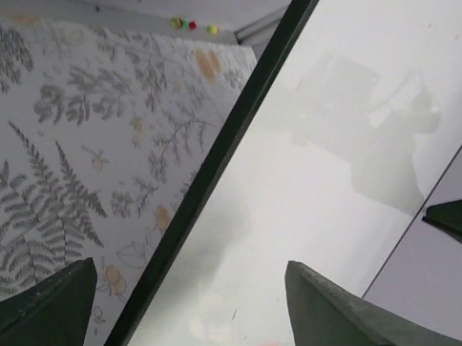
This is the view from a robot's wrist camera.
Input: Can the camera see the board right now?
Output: yes
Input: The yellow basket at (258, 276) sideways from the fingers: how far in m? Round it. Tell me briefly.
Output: I don't see a yellow basket.
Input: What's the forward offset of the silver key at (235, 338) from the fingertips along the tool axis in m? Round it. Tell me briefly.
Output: I can't spot any silver key.
